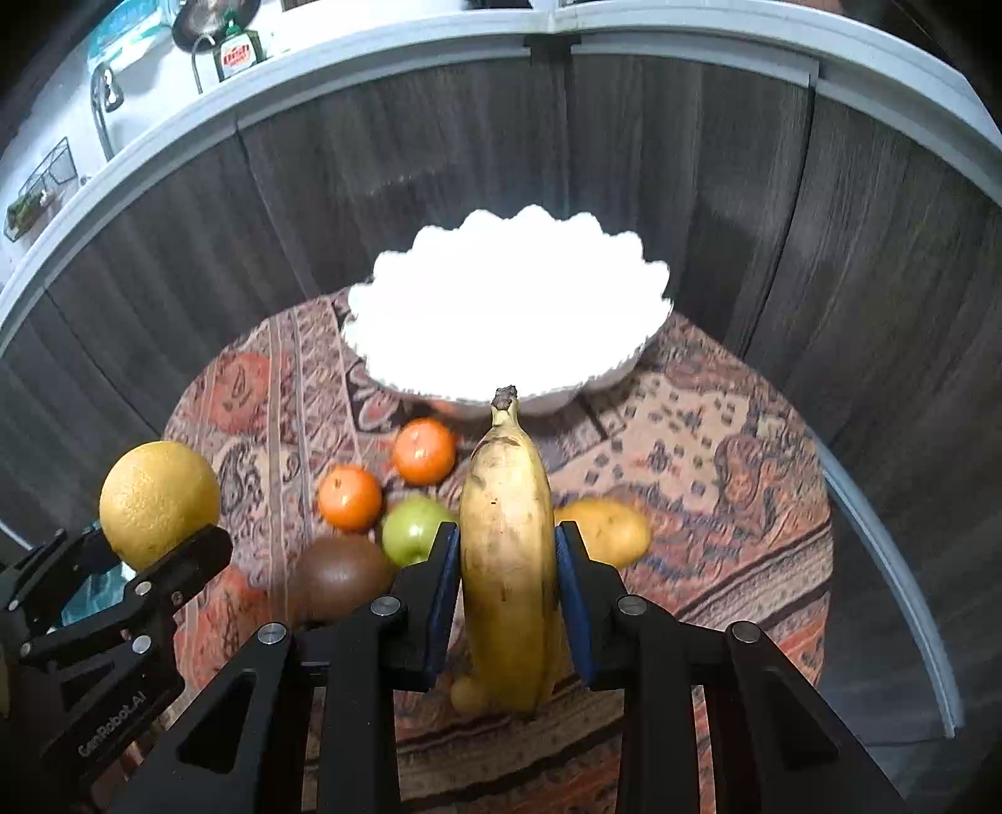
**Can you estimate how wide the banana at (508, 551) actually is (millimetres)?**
27 millimetres

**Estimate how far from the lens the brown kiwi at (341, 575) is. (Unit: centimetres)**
About 19.5 centimetres.

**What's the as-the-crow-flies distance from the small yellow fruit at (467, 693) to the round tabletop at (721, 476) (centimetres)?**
Somewhere around 22.2 centimetres.

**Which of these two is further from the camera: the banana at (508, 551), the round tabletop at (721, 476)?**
That would be the round tabletop.

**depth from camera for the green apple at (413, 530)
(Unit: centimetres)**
Somewhere near 21.3 centimetres.

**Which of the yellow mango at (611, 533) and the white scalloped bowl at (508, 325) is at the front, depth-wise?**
Pretty sure it's the yellow mango.

